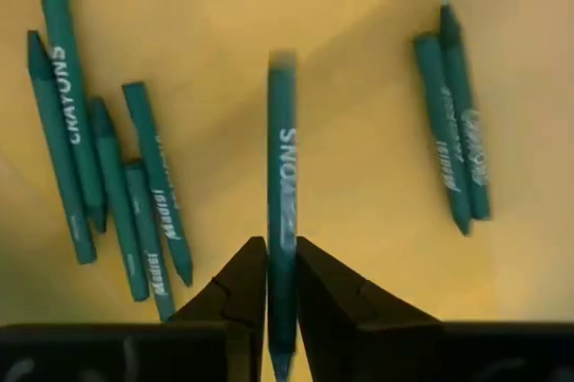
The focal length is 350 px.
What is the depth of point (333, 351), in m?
0.070
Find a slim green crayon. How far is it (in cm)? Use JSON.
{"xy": [136, 179], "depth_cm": 13.5}
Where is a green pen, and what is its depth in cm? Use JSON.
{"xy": [451, 30], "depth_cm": 12.2}
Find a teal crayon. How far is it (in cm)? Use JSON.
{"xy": [45, 86], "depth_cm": 11.7}
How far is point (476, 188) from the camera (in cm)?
14.5
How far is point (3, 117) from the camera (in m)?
0.124
